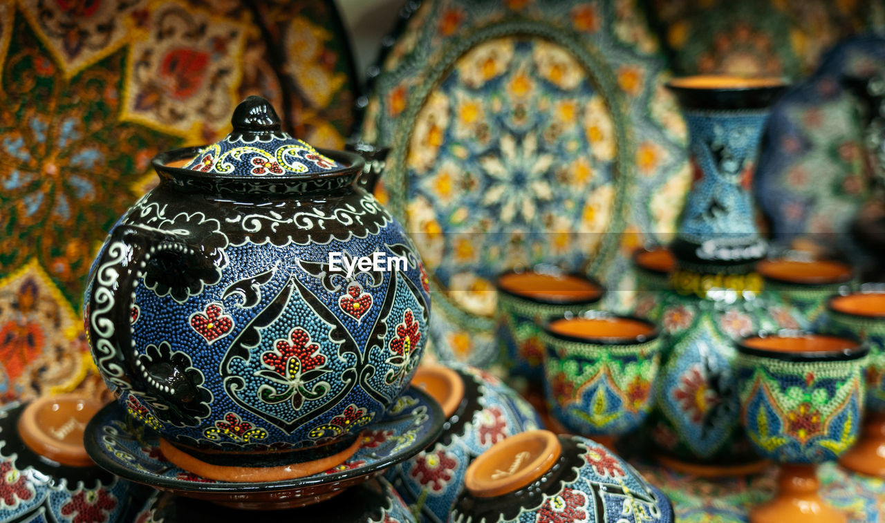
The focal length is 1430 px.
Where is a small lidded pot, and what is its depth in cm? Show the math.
Location: (256, 306)
Edges: (254, 479), (259, 99)
Size in the image = √((259 - 254)² + (479 - 99)²) = 380 px
Real size ≈ 16.1 cm
Distance from the camera = focal length · real size / size in the image = 1430 · 16.1 / 380 = 60.6 cm
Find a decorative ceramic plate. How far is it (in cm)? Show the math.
Location: (361, 466)
Edges: (98, 463), (441, 432)
Size in the image = √((441 - 98)² + (463 - 432)²) = 344 px
Real size ≈ 15.6 cm
Distance from the camera = focal length · real size / size in the image = 1430 · 15.6 / 344 = 64.8 cm
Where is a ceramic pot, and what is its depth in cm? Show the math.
Location: (713, 278)
Edges: (698, 472), (730, 79)
Size in the image = √((730 - 698)² + (472 - 79)²) = 394 px
Real size ≈ 23.8 cm
Distance from the camera = focal length · real size / size in the image = 1430 · 23.8 / 394 = 86.4 cm
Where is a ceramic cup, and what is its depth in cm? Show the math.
Location: (601, 372)
Edges: (599, 311), (601, 441)
Size in the image = √((601 - 599)² + (441 - 311)²) = 130 px
Real size ≈ 7.4 cm
Distance from the camera = focal length · real size / size in the image = 1430 · 7.4 / 130 = 81.4 cm
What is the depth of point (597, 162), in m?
1.02
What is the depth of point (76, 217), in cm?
80.4
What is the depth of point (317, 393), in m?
0.61
